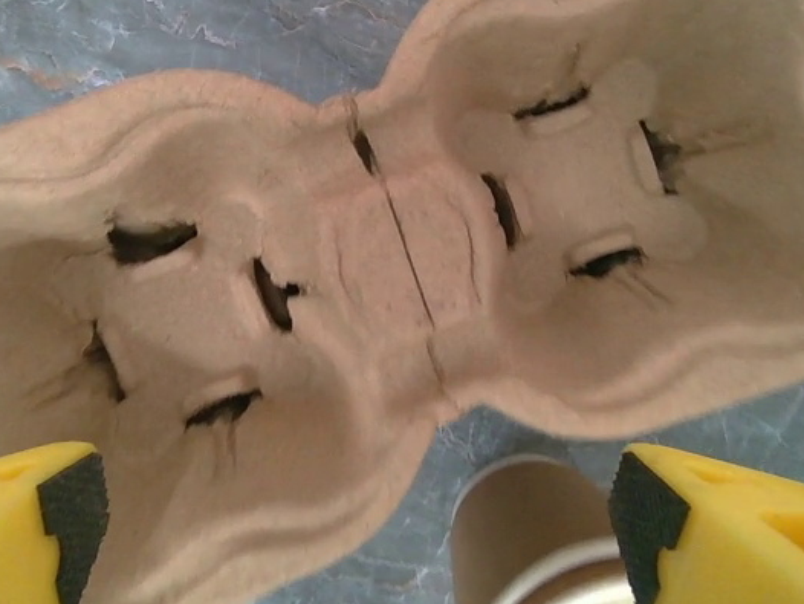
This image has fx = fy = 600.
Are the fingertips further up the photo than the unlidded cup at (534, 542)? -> Yes.
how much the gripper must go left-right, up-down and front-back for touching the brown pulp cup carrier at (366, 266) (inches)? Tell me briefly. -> Move 0.1 in to the right, 0.6 in up and 1.6 in forward.
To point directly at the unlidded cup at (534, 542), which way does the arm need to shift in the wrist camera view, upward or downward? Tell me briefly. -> Go down.
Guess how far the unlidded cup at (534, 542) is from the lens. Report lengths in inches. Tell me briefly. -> Close to 6.6 in.
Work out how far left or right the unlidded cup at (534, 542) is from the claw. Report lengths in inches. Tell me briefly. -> 2.0 in to the right, more or less.
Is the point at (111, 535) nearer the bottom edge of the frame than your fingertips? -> Yes.
